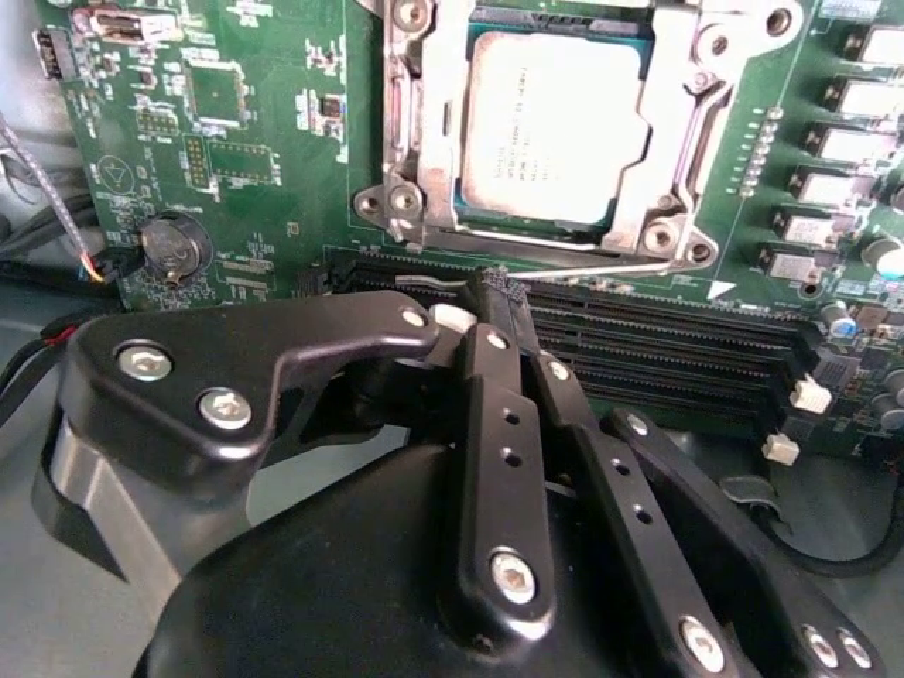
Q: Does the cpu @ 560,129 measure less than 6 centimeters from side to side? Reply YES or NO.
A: YES
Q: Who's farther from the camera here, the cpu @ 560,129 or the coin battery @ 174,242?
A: The coin battery is further.
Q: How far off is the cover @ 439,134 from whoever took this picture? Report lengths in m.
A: It's about 0.143 meters away.
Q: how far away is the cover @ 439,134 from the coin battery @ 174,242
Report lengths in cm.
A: approx 9.6 centimeters
